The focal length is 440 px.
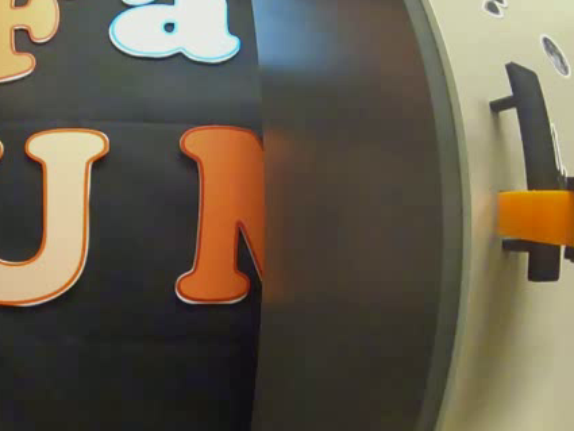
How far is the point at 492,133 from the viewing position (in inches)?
9.87

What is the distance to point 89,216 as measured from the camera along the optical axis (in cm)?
57.5

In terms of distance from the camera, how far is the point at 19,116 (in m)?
0.555

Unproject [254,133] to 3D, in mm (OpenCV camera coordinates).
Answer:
(-45, -145, 664)

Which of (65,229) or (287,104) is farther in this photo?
(65,229)

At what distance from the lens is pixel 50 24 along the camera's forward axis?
594 millimetres

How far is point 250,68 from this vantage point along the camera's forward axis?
704mm

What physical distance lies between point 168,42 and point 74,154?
0.919 feet

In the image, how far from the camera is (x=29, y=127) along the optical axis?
559 mm

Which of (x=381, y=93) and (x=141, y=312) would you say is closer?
(x=381, y=93)

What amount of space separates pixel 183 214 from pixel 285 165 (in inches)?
8.31

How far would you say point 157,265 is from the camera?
23.47 inches

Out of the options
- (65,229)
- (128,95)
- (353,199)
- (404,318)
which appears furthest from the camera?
(128,95)

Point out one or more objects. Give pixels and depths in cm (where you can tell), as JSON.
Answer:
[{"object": "handle", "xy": [530, 137]}, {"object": "dark side panel", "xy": [345, 220], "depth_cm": 35.4}]

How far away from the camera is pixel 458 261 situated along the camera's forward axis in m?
0.242

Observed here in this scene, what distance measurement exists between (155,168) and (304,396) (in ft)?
1.369

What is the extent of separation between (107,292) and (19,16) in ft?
1.848

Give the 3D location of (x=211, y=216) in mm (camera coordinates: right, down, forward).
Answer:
(-110, 2, 623)
